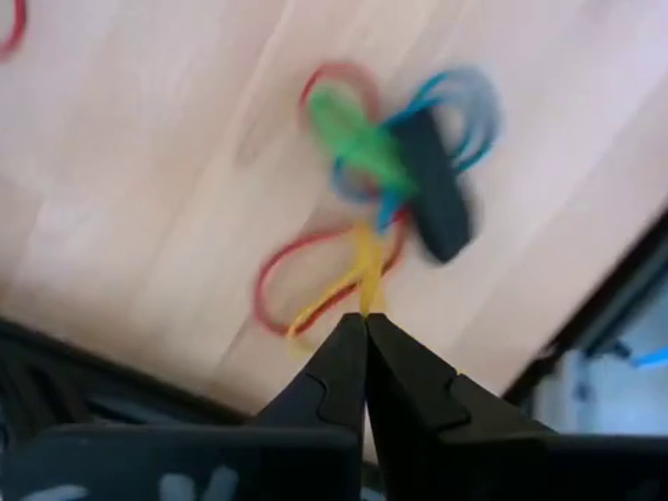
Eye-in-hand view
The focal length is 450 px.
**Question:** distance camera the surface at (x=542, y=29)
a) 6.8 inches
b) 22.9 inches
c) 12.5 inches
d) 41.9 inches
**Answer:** a)

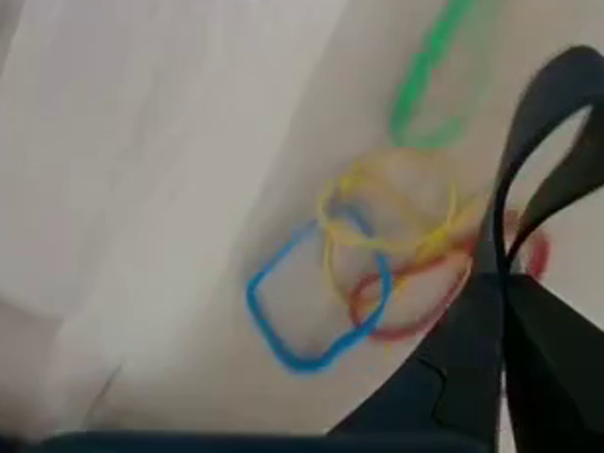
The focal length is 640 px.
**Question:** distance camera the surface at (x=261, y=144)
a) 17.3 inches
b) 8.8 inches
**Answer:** b)

